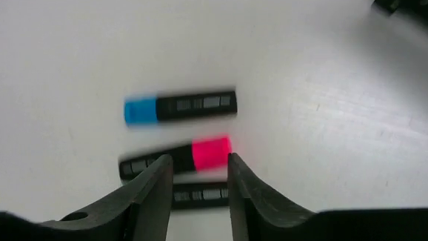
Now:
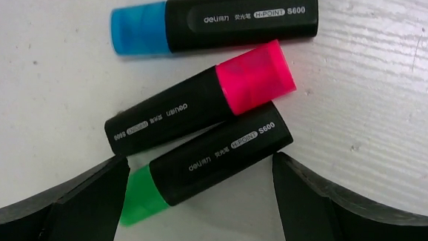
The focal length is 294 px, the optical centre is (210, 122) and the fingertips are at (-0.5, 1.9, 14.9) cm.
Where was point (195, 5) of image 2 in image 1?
[172, 100]
